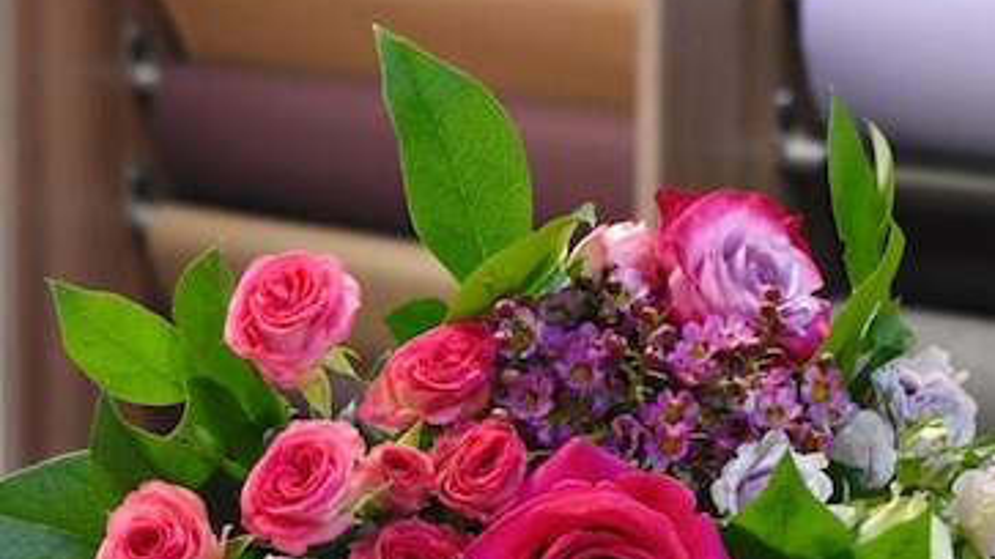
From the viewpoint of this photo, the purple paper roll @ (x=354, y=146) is 13.9 ft away.
